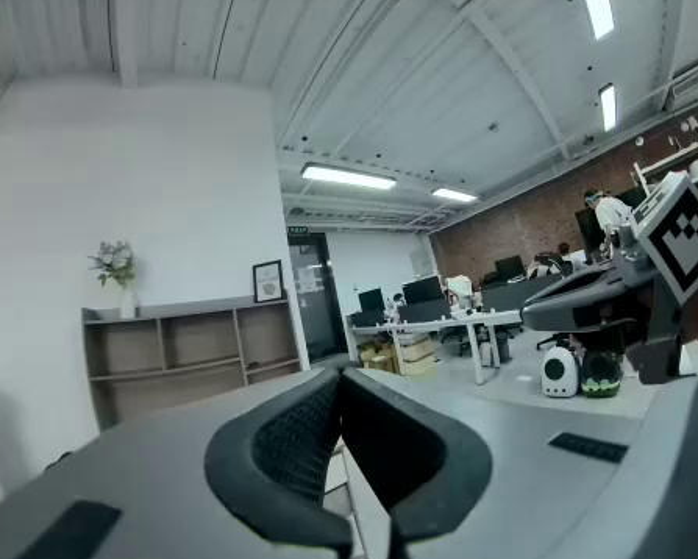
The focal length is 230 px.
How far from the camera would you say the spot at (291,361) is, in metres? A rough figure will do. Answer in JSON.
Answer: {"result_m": 1.0}
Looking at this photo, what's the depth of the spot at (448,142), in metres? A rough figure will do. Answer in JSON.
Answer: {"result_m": 2.8}
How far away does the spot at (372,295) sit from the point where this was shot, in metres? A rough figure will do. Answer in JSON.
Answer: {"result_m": 4.1}
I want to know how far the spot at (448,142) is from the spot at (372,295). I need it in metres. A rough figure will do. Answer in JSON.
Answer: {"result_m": 2.7}
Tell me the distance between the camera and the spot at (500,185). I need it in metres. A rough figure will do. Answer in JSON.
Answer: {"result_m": 4.4}
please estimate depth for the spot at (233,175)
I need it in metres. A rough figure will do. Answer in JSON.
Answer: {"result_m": 1.2}
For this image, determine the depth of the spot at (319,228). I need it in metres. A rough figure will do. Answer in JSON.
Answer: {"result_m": 4.7}
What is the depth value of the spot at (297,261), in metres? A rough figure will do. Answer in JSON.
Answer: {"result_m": 4.4}
